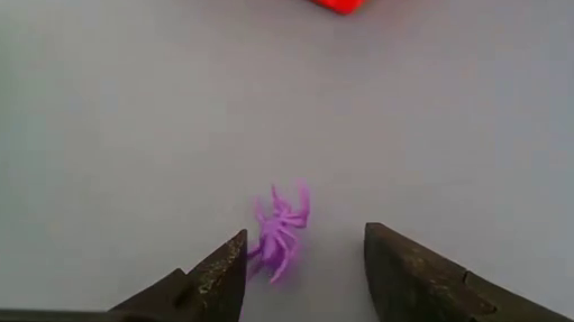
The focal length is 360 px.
Operator: Compare the depth of the spot at pixel [284, 247] and the spot at pixel [374, 99]. Which is farther?
Robot: spot at pixel [374, 99]
Operator: Distance between the spot at pixel [131, 214] and the spot at pixel [374, 99] please
I need it in centimeters.
Robot: 10.0
Operator: Depth estimate for the spot at pixel [216, 205], please. I need it in centimeters.
Robot: 11.9
